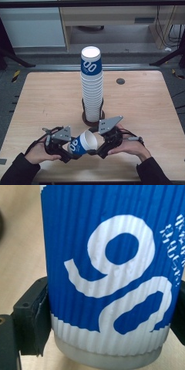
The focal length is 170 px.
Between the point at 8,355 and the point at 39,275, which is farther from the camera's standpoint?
the point at 39,275

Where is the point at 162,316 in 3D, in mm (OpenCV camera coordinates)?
(28, 16, 67)

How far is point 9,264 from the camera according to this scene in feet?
0.58

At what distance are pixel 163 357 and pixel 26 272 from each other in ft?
0.51

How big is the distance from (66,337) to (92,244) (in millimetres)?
41

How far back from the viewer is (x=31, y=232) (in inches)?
7.87

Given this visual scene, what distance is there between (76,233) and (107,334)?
39mm

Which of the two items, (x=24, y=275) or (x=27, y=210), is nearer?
(x=24, y=275)

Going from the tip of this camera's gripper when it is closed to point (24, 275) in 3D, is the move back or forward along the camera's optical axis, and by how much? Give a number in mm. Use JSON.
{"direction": "forward", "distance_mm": 60}

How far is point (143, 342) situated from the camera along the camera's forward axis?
0.07 m

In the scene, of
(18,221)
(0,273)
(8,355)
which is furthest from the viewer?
(18,221)

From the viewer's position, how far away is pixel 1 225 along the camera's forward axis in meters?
0.19

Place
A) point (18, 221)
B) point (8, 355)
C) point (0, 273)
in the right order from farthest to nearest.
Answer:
point (18, 221) → point (0, 273) → point (8, 355)

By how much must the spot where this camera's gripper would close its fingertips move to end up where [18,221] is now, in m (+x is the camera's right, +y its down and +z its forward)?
(-0.100, -0.077, 0.092)

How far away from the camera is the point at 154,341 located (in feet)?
0.23

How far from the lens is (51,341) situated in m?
0.15

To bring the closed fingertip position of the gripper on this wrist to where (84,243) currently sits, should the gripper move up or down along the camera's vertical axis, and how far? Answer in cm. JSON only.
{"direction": "up", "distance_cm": 1.8}

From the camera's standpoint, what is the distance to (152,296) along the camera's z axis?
61mm

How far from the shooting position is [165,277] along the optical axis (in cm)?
6.0

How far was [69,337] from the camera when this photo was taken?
6.9cm

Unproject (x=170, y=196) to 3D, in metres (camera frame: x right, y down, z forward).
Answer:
(0.023, -0.024, 0.050)

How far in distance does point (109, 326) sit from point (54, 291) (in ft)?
0.09

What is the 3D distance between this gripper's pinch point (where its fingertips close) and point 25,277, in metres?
0.10

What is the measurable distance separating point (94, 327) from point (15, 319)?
32 mm

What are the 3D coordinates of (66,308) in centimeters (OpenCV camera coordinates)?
(-1.0, 1.2, 6.6)

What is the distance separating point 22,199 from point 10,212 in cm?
2.7
